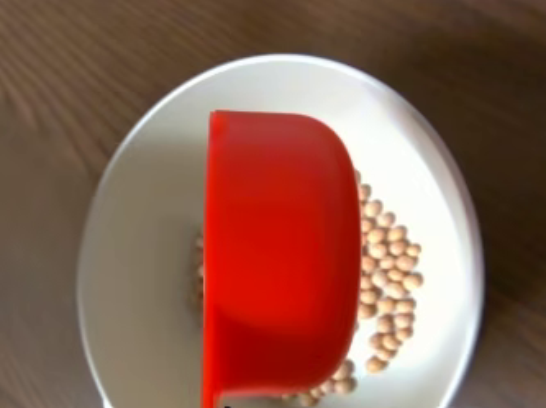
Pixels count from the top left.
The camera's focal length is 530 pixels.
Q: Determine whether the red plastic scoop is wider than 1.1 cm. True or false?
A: true
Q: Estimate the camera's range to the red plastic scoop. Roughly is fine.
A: 9 cm
